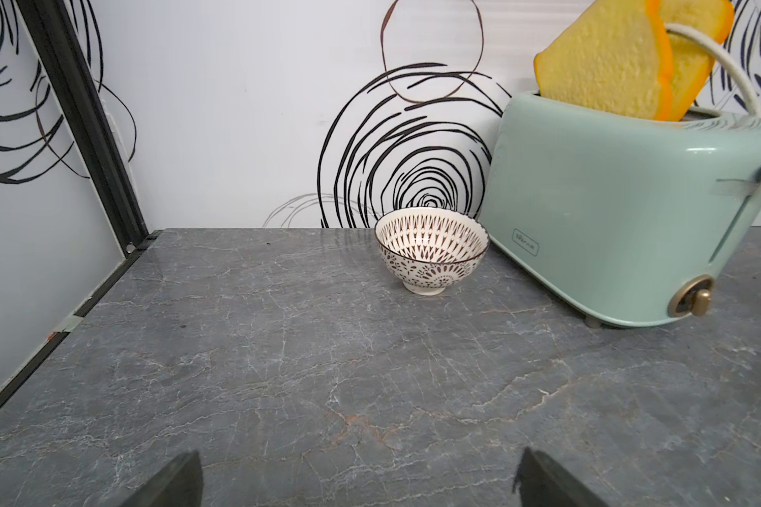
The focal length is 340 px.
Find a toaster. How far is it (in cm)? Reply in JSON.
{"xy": [621, 205], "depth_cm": 27.2}
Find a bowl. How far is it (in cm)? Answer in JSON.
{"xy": [434, 243], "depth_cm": 39.6}
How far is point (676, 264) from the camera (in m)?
0.269
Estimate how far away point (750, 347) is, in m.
0.305
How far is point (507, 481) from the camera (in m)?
0.216
